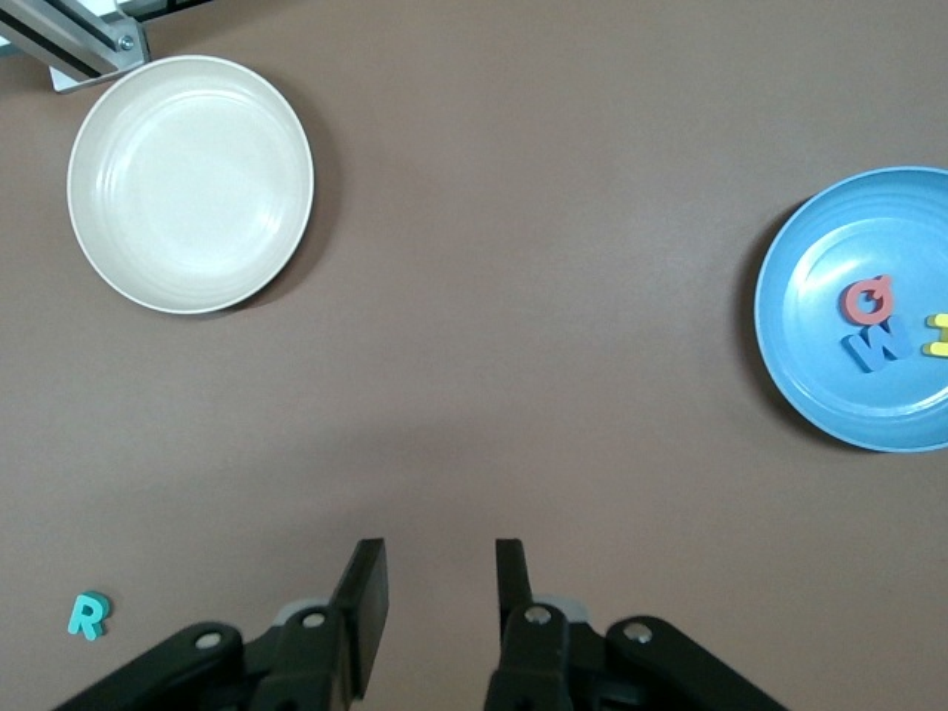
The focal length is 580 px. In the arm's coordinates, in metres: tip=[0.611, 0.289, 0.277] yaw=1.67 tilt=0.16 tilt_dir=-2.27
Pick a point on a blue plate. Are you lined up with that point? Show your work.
Blue plate: at (874, 225)
Where the gripper would land: (501, 434)
Gap right in the picture ≈ 0.272 m
Gap up in the picture ≈ 0.152 m
Picture right, in the arm's axes = (cos(yaw), sin(yaw)) = (cos(1.67), sin(1.67)) = (-0.099, 0.995)
Picture up, in the arm's axes = (-sin(yaw), cos(yaw)) = (-0.995, -0.099)
Move = gap right × picture right + gap up × picture up = 0.272 × (-0.099, 0.995) + 0.152 × (-0.995, -0.099) = (-0.178, 0.256) m
Goal = tip + move = (0.611, 0.289) + (-0.178, 0.256) = (0.433, 0.545) m
Length of the move = √((-0.178)² + 0.256²) = 0.312 m
Lined up (within 0.02 m)? 0.312 ≥ 0.02, so no
